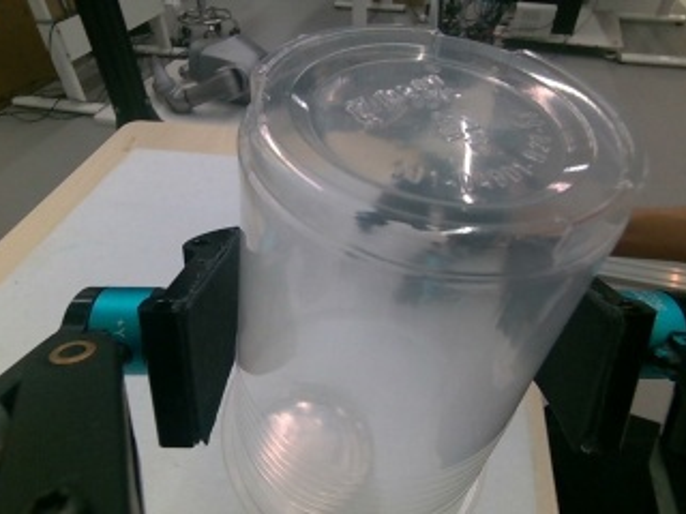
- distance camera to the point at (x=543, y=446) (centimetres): 34.0
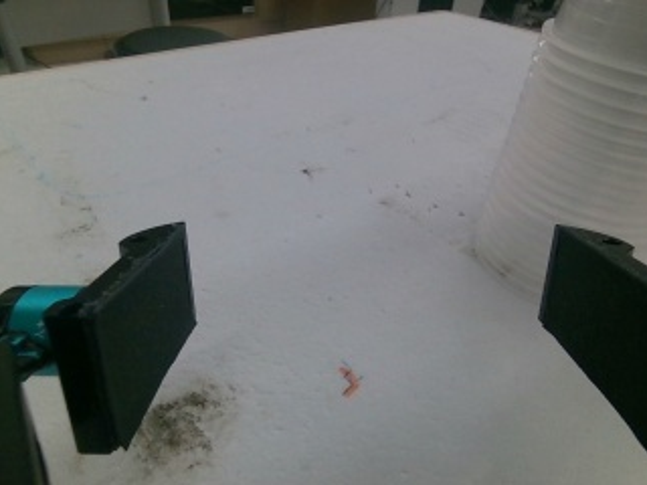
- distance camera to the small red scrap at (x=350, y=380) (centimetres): 14.7
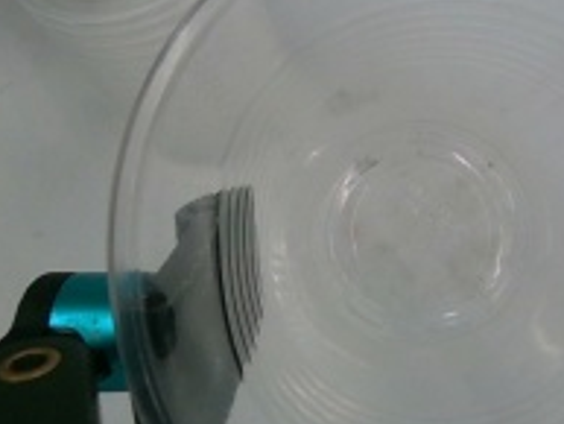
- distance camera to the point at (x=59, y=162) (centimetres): 27.0
